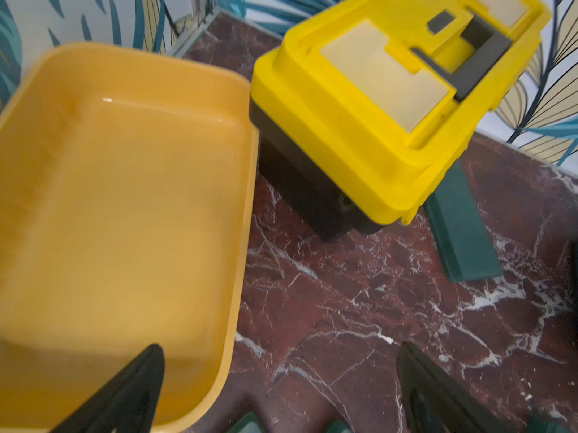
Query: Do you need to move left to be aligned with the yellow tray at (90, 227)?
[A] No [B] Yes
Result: [B] Yes
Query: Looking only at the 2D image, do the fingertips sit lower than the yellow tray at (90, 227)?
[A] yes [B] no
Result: [A] yes
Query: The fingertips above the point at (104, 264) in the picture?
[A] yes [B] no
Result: [B] no
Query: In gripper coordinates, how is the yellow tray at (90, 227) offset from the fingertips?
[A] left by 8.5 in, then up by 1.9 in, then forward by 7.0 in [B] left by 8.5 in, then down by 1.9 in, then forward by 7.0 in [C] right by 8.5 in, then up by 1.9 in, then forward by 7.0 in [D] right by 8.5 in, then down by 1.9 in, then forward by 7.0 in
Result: [B] left by 8.5 in, then down by 1.9 in, then forward by 7.0 in
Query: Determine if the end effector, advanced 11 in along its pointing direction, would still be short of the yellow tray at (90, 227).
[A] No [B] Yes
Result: [A] No
